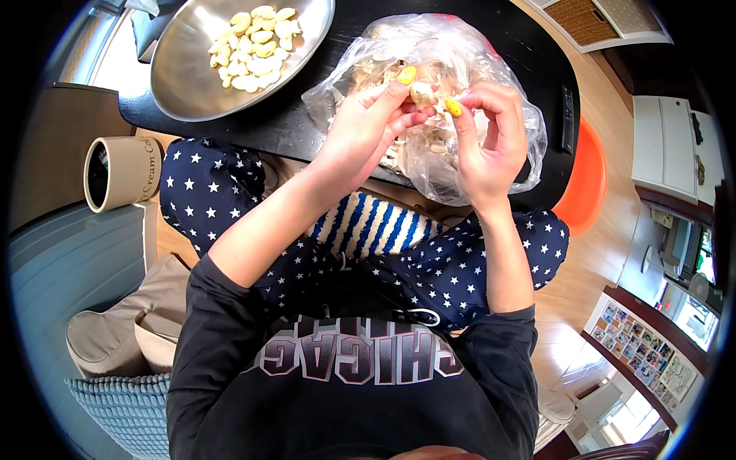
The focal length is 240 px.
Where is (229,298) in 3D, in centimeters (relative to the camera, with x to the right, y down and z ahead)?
(-16.5, 6.9, 23.3)

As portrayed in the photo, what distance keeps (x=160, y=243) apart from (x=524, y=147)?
44.86 inches

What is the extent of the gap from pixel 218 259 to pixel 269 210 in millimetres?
95

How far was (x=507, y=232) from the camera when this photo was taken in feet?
0.72

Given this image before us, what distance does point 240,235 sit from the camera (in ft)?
0.72

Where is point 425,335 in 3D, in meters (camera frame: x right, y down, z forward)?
(0.062, 0.110, 0.247)

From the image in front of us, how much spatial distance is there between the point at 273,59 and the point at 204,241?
0.26 meters

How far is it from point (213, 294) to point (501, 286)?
35.1cm

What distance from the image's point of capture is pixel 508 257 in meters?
0.24

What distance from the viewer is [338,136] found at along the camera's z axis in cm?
17.8

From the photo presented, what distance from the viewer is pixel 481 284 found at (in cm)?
33.5

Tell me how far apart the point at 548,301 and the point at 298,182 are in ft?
4.68

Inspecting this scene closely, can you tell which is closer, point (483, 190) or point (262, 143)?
point (483, 190)

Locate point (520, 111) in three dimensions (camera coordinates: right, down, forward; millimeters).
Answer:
(113, -97, 132)

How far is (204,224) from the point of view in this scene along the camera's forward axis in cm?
23.7

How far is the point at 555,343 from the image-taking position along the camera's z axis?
54.92 inches

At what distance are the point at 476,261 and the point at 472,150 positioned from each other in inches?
9.13

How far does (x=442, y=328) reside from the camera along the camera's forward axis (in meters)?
0.40

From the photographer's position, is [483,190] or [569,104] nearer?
[483,190]

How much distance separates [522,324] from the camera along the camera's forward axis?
0.855 ft
